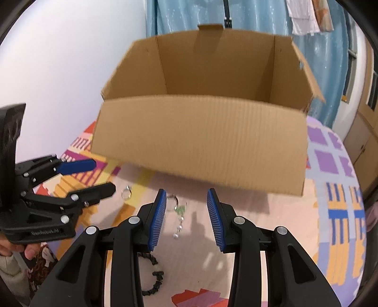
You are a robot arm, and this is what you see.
- Is pixel (152, 230) further away from the camera than pixel (294, 68)?
(A) No (B) Yes
- A
- For this image, determine the depth of pixel (220, 122).
(A) 96mm (B) 146mm
- B
- Camera distance of pixel (248, 142)?
(A) 259mm (B) 71mm (C) 135mm
- C
